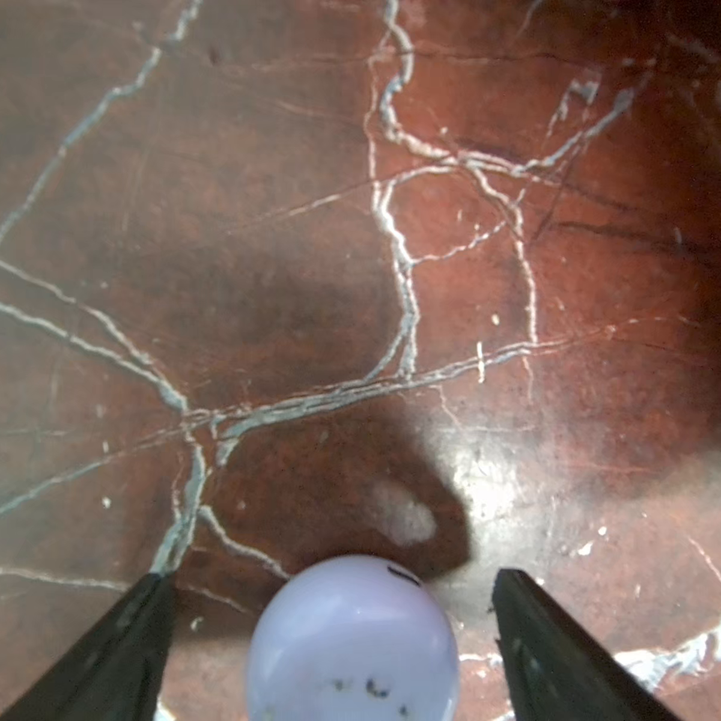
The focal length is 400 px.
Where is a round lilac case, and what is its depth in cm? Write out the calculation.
Position in the image: (351, 649)
Edge pixels: (252, 638), (453, 638)
Span in pixels = 453 - 252 = 201 px
Actual span ≈ 4.3 cm
Distance = focal length · actual span / span in pixels = 400 · 4.3 / 201 = 8.6 cm
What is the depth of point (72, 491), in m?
0.091
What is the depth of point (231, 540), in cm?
9.7
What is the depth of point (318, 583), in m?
0.085
